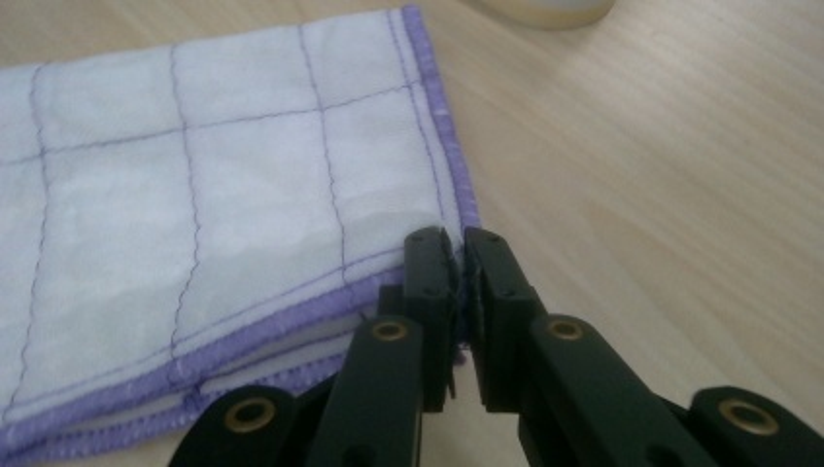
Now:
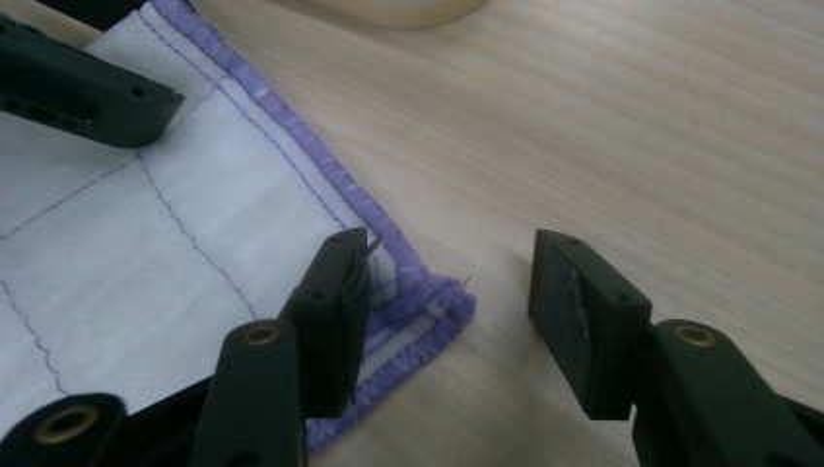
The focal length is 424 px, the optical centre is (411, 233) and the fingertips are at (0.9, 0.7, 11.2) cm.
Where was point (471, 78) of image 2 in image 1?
[577, 73]
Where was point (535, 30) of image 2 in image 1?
[632, 49]
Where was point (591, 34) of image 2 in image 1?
[675, 61]
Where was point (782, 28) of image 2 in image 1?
out of view
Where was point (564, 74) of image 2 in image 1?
[650, 86]
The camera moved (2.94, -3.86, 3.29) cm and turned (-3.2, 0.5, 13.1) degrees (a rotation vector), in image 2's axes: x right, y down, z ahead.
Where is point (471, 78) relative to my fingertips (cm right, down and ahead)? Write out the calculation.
Match in image 1: (577, 73)
Lens distortion: small
Without the rotation = (577, 73) rotated by (3.2, -0.5, -13.1) degrees = (533, 12)
Shift in y = 12 - 78 = -66 px
Pixels from centre = 12 - 233 = -221 px
Depth = (focal length * move down - pixels from centre * move ahead) / shift = (424 * (-3.86) - (-221) * 3.29) / (-66) = (-1636.64 - (-727.09)) / (-66) = -909.55 / (-66) = 13.8 cm
Right of the camera = (x - centre x) * depth / focal length = (471 - 411) * 13.8 / 424 = 2.0 cm
Down from the camera = (y - centre y) * depth / focal length = (78 - 233) * 13.8 / 424 = -5.0 cm
From the fingertips = (right, down, depth) - fingertips = (2.0, -5.0, 13.8) - (0.9, 0.7, 11.2) = (1.1, -5.7, 2.6) cm
Is that point where the fingertips would close? no
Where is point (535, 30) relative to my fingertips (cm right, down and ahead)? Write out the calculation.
Match in image 1: (632, 49)
Lens distortion: small
Without the rotation = (632, 49) rotated by (3.2, -0.5, -13.1) degrees = (583, -26)
Shift in y = -26 - 30 = -56 px
Pixels from centre = -26 - 233 = -259 px
Depth = (focal length * move down - pixels from centre * move ahead) / shift = (424 * (-3.86) - (-259) * 3.29) / (-56) = (-1636.64 - (-852.11)) / (-56) = -784.53 / (-56) = 14.0 cm
Right of the camera = (x - centre x) * depth / focal length = (535 - 411) * 14.0 / 424 = 4.1 cm
Down from the camera = (y - centre y) * depth / focal length = (30 - 233) * 14.0 / 424 = -6.7 cm
From the fingertips = (right, down, depth) - fingertips = (4.1, -6.7, 14.0) - (0.9, 0.7, 11.2) = (3.2, -7.4, 2.8) cm
Is that point where the fingertips would close? no
